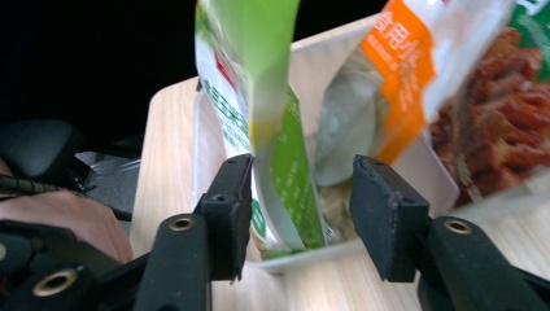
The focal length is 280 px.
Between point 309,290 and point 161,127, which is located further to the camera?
point 161,127

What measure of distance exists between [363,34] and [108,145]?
1.224m

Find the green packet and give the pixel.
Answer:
(276, 130)

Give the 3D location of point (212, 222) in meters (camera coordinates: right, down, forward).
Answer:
(-0.016, 0.017, 0.072)

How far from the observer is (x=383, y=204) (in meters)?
0.078

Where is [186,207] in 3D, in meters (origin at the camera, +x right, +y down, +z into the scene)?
(-0.088, 0.053, 0.281)

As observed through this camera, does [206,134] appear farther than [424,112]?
Yes

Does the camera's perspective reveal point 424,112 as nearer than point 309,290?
Yes

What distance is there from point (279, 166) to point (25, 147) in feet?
1.077

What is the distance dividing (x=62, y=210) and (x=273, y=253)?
125 millimetres

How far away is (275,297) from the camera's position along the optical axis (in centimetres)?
21.2

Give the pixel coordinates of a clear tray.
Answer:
(206, 136)

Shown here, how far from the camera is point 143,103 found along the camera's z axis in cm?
100.5

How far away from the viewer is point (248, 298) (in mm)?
217

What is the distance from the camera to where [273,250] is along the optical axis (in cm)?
18.4

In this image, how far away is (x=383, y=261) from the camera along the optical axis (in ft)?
0.258

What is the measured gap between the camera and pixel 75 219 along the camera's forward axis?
15.1 centimetres

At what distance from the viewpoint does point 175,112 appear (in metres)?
0.374

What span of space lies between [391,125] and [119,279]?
0.140 meters
